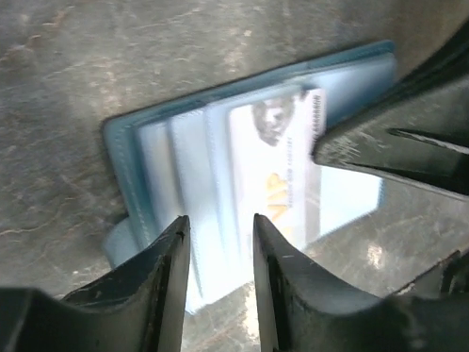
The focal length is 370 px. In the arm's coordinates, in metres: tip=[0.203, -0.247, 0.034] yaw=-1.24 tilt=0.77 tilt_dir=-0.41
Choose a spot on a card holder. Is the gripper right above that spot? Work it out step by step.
Card holder: at (130, 154)
Going straight down, the gripper lands at: (200, 213)
Gap right in the picture: about -0.028 m
Gap up in the picture: about 0.030 m
Picture right, in the arm's axes = (cos(yaw), sin(yaw)) = (cos(-1.24), sin(-1.24)) = (0.325, -0.946)
Picture up, in the arm's axes = (-sin(yaw), cos(yaw)) = (0.946, 0.325)
Move = gap right * picture right + gap up * picture up = -0.028 * (0.325, -0.946) + 0.030 * (0.946, 0.325) = (0.019, 0.036) m
Goal = tip + move = (0.203, -0.247) + (0.019, 0.036) = (0.222, -0.211) m
Distance to move = sqrt(0.019^2 + 0.036^2) = 0.041 m
Lined up (within 0.02 m)? 0.041 >= 0.02, so no
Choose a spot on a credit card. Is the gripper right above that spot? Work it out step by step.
Credit card: at (281, 173)
Going straight down, the gripper lands at: (200, 213)
Gap right in the picture: about 0.045 m
Gap up in the picture: about 0.011 m
Picture right, in the arm's axes = (cos(yaw), sin(yaw)) = (cos(-1.24), sin(-1.24)) = (0.325, -0.946)
Picture up, in the arm's axes = (-sin(yaw), cos(yaw)) = (0.946, 0.325)
Move = gap right * picture right + gap up * picture up = 0.045 * (0.325, -0.946) + 0.011 * (0.946, 0.325) = (0.025, -0.039) m
Goal = tip + move = (0.203, -0.247) + (0.025, -0.039) = (0.228, -0.286) m
Distance to move = sqrt(0.025^2 + (-0.039)^2) = 0.046 m
Lined up (within 0.02 m)? 0.046 >= 0.02, so no
